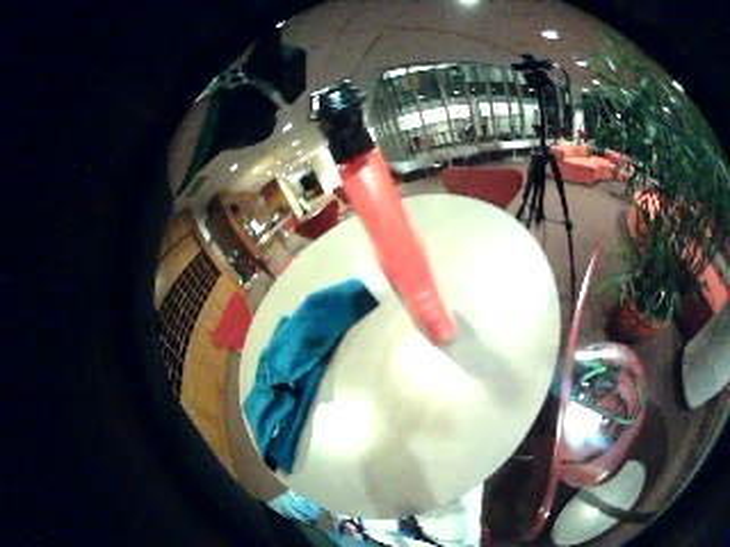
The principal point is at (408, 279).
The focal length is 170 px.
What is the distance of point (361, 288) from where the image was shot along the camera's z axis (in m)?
0.332
